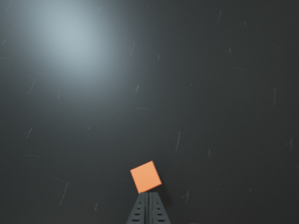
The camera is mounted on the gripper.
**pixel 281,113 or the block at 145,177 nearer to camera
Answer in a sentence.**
Comparing how far pixel 281,113 and the block at 145,177 are from the camera, the nearer is the block at 145,177.

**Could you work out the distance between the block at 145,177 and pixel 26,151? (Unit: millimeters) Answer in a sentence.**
As the crow flies, the block at 145,177 to pixel 26,151 is 180 mm.

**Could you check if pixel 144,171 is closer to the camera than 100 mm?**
no

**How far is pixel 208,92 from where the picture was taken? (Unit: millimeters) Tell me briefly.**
The camera sees pixel 208,92 at a depth of 299 mm.

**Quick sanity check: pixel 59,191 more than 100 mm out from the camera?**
yes

